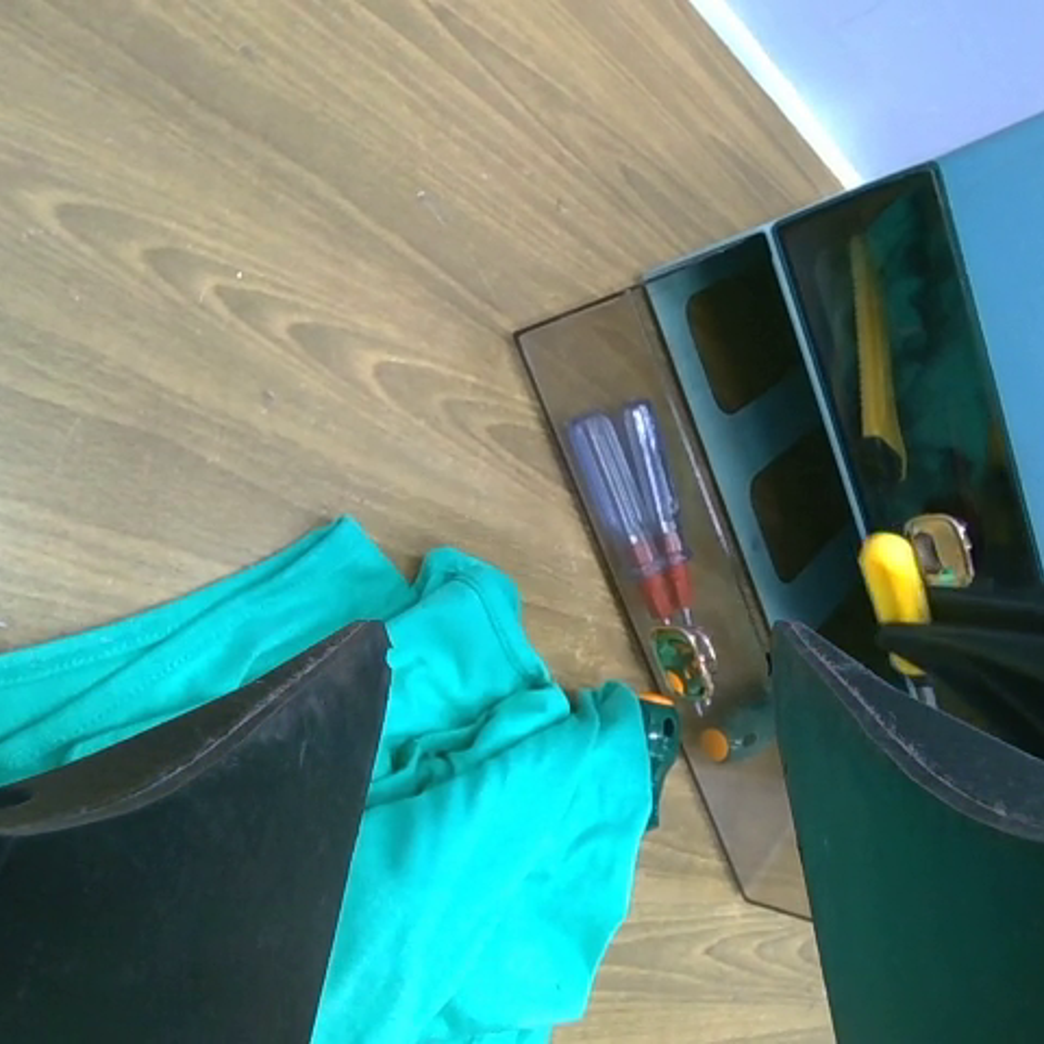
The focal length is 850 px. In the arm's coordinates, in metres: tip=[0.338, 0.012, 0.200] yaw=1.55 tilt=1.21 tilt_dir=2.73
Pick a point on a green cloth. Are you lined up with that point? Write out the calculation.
Green cloth: pixel (510, 794)
Spot straight below the gripper: (199, 659)
Gap right in the picture ≈ 0.089 m
Gap up in the picture ≈ -0.046 m
Picture right, in the arm's axes = (cos(yaw), sin(yaw)) = (cos(1.55), sin(1.55)) = (0.021, 1.000)
Picture up, in the arm's axes = (-sin(yaw), cos(yaw)) = (-1.000, 0.021)
Move = gap right * picture right + gap up * picture up = 0.089 * (0.021, 1.000) + (-0.046) * (-1.000, 0.021) = (0.048, 0.088) m
Target = tip + move = (0.338, 0.012) + (0.048, 0.088) = (0.386, 0.100) m
Distance to move = sqrt(0.048^2 + 0.088^2) = 0.100 m
Lined up (within 0.02 m)? 0.100 >= 0.02, so no
